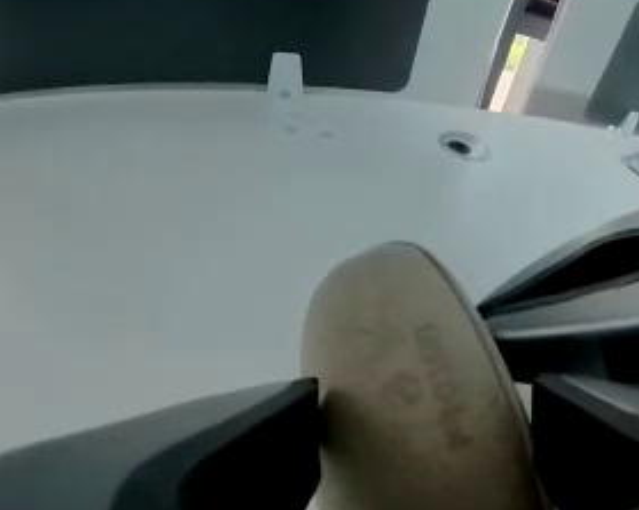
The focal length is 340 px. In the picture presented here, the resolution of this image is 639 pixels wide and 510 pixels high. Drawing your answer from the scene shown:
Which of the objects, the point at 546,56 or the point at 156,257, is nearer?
the point at 156,257

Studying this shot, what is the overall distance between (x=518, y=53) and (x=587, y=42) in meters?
0.173

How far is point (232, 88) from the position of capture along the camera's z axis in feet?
1.322

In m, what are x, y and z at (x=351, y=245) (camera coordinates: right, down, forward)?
(0.023, -0.007, 0.253)

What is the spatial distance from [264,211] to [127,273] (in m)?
0.105

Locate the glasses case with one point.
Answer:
(406, 346)

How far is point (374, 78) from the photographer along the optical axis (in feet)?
1.309

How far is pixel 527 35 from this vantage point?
59.8 cm

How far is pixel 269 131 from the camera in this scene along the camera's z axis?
35.3 cm

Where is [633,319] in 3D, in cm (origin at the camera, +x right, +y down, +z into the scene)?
(9.1, 2.2, 7.5)

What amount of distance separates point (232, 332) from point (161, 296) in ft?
0.171

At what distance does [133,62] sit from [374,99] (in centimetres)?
29.8

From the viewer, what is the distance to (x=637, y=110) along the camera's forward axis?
435mm

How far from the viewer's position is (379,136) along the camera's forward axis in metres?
0.364

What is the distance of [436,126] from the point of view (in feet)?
1.286

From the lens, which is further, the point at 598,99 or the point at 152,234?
the point at 598,99

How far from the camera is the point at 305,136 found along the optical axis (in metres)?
0.351

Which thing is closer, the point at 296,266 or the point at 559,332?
the point at 559,332
